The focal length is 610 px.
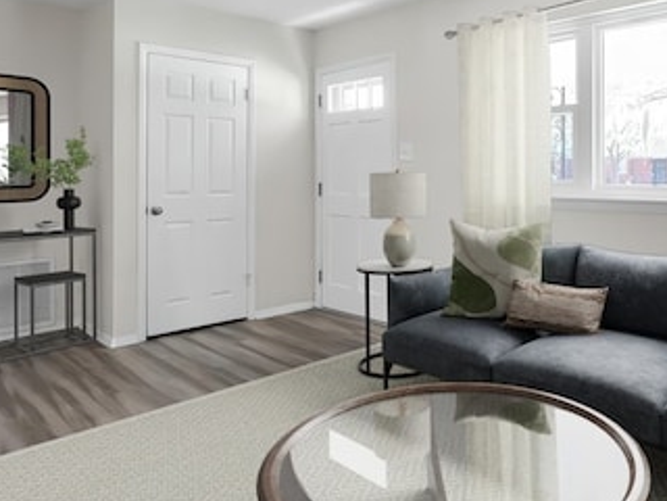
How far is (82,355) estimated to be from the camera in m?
4.45

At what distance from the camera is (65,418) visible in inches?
132

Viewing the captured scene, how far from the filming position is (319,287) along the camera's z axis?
544cm

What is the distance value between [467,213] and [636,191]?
41.9 inches

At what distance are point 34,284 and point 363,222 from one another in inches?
87.7

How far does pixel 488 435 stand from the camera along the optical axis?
74.4 inches

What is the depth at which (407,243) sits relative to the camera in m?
3.55

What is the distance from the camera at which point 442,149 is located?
413 cm

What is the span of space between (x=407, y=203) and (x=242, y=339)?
1.74 meters

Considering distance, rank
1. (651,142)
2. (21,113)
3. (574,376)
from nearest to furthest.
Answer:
(574,376)
(651,142)
(21,113)

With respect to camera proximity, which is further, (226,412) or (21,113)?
(21,113)

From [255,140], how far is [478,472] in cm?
376

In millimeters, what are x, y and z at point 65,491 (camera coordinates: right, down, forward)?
(-942, 865, 2601)

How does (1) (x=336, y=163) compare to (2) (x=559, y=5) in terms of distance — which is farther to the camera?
(1) (x=336, y=163)

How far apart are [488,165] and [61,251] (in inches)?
129

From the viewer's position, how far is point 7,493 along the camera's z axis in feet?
8.61

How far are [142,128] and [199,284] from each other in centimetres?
122

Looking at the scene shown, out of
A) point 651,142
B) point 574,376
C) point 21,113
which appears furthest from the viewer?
point 21,113

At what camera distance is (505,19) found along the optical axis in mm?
3402

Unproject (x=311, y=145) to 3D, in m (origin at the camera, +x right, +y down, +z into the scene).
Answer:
(-0.16, -0.93, 5.34)

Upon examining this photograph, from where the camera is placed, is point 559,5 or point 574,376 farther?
point 559,5

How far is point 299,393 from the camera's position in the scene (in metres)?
3.45

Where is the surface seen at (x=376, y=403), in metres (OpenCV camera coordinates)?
(0.16, 0.51, 2.13)
